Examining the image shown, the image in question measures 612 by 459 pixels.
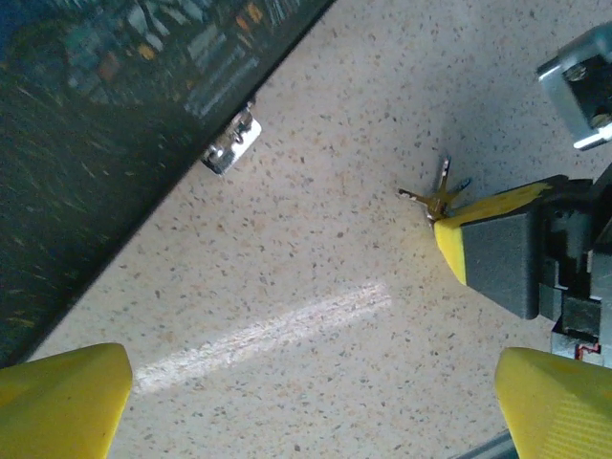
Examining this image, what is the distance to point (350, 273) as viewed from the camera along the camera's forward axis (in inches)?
8.77

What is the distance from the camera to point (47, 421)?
0.218 ft

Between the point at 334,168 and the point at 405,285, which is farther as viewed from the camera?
the point at 405,285

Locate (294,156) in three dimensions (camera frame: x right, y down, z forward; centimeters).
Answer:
(-0.6, -3.9, 20.1)

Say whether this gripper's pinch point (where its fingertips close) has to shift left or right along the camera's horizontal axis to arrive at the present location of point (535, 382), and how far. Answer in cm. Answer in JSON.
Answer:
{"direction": "right", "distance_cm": 4.7}

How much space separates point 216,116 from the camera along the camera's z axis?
0.106 metres

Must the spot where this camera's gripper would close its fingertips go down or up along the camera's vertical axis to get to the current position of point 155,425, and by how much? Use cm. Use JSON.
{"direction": "down", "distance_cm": 7.5}

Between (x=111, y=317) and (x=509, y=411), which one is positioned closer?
(x=509, y=411)

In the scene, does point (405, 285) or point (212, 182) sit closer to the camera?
point (212, 182)

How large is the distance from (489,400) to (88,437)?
0.913 feet

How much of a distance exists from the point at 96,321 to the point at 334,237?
0.133 metres

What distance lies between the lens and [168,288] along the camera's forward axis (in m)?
0.194

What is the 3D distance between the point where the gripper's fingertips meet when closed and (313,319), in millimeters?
129

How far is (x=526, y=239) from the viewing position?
165 mm

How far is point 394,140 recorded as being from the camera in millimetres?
216

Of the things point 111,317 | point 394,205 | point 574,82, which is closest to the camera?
point 574,82

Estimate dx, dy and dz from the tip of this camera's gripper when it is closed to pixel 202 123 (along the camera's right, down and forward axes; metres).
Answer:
(-0.031, -0.064, 0.012)

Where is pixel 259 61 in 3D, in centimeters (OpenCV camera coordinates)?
(-1.3, -4.8, 10.7)

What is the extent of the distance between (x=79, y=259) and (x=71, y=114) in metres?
0.039

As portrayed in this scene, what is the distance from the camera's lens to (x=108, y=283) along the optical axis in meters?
0.185

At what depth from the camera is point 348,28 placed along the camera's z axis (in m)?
0.198

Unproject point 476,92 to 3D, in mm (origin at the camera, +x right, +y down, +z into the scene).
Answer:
(105, -84, 226)

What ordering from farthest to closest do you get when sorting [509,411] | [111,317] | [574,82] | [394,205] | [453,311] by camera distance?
[453,311], [394,205], [111,317], [574,82], [509,411]

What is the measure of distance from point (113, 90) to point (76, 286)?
55 mm

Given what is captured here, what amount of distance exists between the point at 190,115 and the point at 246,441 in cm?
19.9

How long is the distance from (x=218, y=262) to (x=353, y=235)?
7.8cm

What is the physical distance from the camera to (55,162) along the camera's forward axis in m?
0.097
